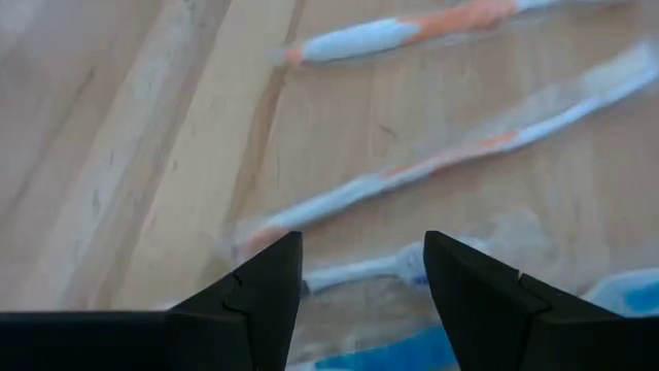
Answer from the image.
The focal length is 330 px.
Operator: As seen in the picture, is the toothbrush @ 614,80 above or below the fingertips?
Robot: above
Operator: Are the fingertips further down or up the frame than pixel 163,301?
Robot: up
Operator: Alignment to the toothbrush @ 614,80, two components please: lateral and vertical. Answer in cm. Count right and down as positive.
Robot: [+10.8, -4.9]
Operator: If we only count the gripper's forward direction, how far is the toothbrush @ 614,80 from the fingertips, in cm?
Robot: 4.9
